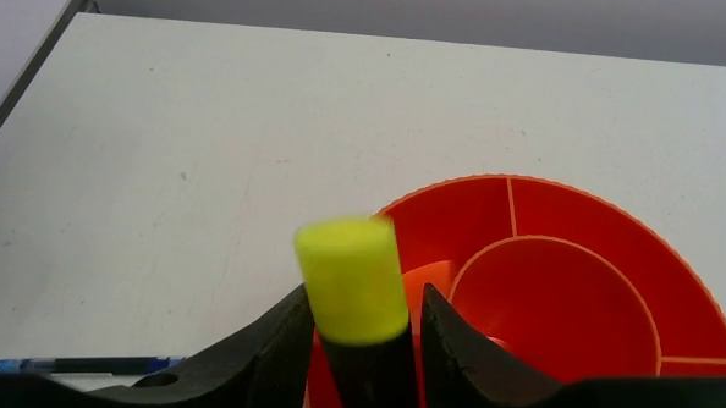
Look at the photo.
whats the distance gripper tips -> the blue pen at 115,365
6.5 inches.
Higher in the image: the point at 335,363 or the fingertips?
The fingertips.
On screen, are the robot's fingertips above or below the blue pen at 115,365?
Above.
